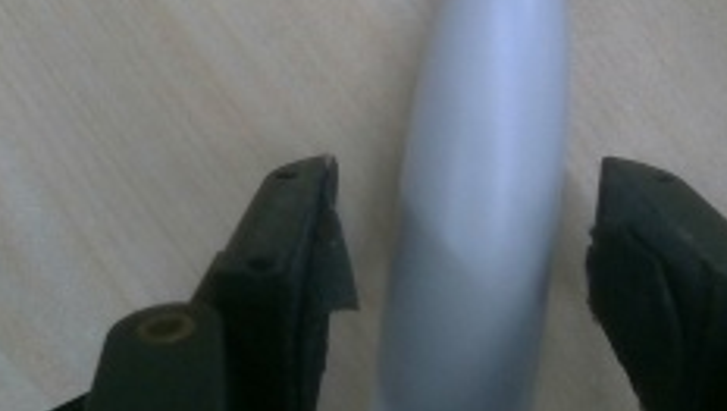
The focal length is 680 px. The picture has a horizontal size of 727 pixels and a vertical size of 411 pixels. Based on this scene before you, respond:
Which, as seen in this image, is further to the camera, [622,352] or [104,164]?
[104,164]

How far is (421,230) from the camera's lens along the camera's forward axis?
0.087 metres

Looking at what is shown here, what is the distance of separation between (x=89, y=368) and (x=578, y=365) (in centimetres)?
8.6

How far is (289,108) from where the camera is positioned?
0.387ft

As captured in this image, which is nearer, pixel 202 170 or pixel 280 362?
pixel 280 362

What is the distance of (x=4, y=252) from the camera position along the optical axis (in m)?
0.123

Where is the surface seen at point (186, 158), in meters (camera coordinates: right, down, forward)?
(-0.030, -0.008, 0.120)

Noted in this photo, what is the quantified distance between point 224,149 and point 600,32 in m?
0.068

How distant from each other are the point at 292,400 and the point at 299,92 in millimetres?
61

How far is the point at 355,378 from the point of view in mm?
122

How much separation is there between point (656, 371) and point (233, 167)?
2.94 inches

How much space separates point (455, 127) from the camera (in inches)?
3.82

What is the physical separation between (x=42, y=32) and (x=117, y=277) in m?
0.044

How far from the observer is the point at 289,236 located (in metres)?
0.076

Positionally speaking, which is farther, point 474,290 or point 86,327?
point 86,327

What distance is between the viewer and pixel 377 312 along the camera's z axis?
0.396 ft

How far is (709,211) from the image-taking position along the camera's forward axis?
78mm

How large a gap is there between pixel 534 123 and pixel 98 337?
8.3 cm

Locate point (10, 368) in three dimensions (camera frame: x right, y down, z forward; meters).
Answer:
(-0.061, 0.028, 0.125)

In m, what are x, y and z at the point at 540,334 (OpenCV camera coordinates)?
(0.023, 0.017, 0.089)

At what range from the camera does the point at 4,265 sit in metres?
0.123
